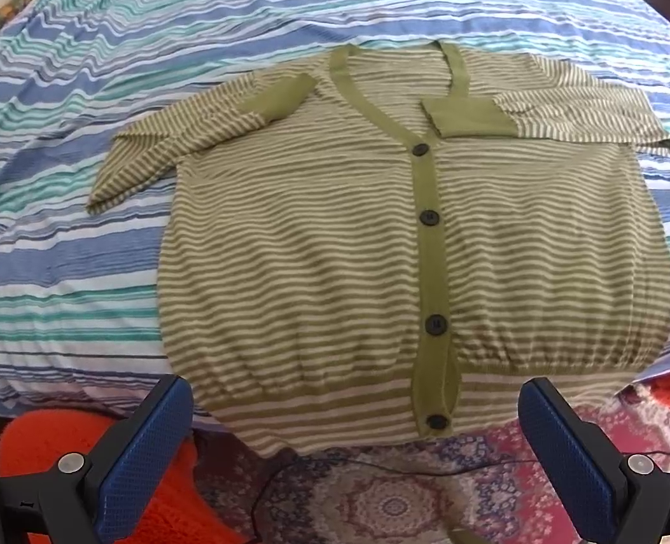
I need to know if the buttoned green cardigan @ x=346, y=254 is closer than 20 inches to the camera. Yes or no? Yes
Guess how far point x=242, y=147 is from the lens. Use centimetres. About 38.3 centimetres
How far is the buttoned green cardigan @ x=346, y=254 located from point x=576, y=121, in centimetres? About 30.1 centimetres
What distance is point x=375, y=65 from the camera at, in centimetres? About 44.5 centimetres
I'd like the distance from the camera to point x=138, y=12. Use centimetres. About 68.8 centimetres
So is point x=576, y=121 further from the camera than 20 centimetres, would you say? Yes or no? Yes
